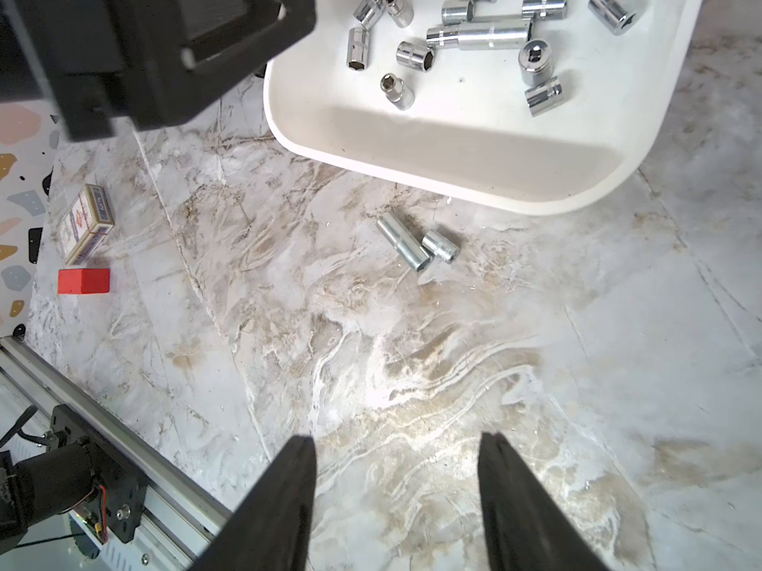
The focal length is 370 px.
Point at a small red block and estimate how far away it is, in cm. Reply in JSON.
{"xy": [82, 280], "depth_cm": 43.8}
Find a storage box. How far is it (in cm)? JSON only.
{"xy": [86, 226], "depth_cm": 45.3}
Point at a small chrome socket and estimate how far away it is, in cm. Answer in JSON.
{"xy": [396, 90], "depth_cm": 26.3}
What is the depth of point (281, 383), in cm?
32.6
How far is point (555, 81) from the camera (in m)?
0.223
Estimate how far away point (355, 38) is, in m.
0.292
